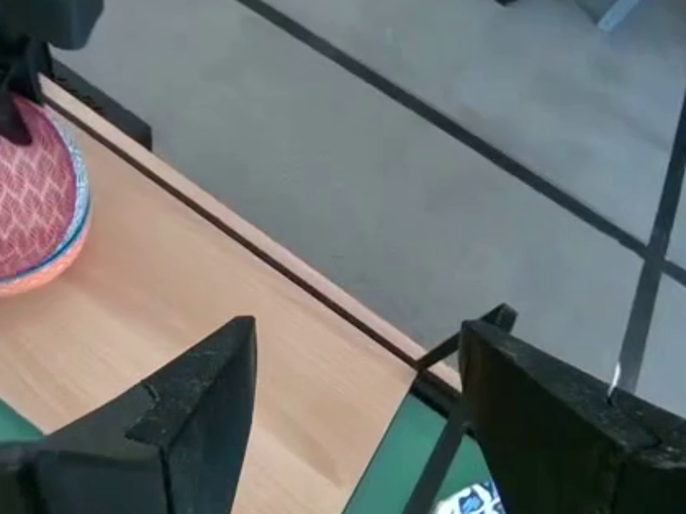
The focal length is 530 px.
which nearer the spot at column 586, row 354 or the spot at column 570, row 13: The spot at column 586, row 354
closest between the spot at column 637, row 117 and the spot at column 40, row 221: The spot at column 40, row 221
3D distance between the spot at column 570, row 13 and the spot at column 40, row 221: 281 cm
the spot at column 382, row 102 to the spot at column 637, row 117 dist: 120 cm
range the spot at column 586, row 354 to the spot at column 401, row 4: 154 cm
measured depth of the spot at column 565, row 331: 165 cm
